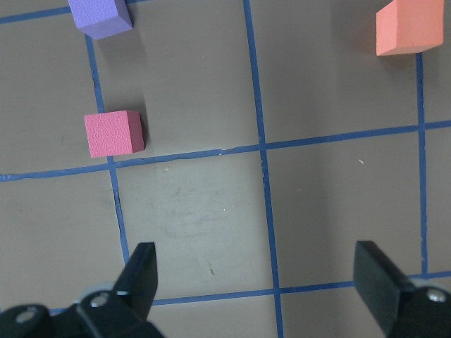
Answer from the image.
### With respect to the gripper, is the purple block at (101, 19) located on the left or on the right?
left

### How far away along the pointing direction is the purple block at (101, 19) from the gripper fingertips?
Approx. 30cm.

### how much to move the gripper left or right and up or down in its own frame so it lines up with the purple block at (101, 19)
Left: 19cm / up: 17cm.

